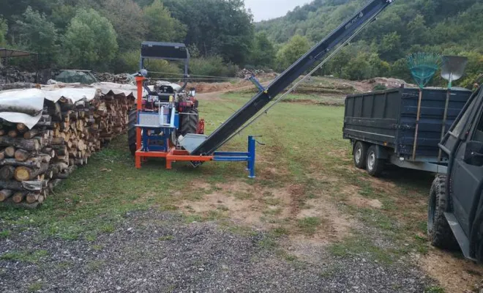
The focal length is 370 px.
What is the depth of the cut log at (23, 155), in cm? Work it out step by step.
Opposite edges: (14, 154), (30, 154)
Physical size ≈ 23.1 cm
Size in pixels = 30 − 14 = 16 px
Depth = focal length × physical size ÷ size in pixels = 370 × 23.1 ÷ 16 = 534.2 cm
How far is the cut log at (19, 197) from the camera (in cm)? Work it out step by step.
Opposite edges: (11, 197), (24, 197)
Physical size ≈ 18.7 cm
Size in pixels = 24 − 11 = 13 px
Depth = focal length × physical size ÷ size in pixels = 370 × 18.7 ÷ 13 = 532.2 cm
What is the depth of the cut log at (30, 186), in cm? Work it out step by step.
Opposite edges: (22, 185), (42, 184)
Physical size ≈ 29.7 cm
Size in pixels = √((42 − 22)² + (185 − 184)²) = 20 px
Depth = focal length × physical size ÷ size in pixels = 370 × 29.7 ÷ 20 = 549.5 cm
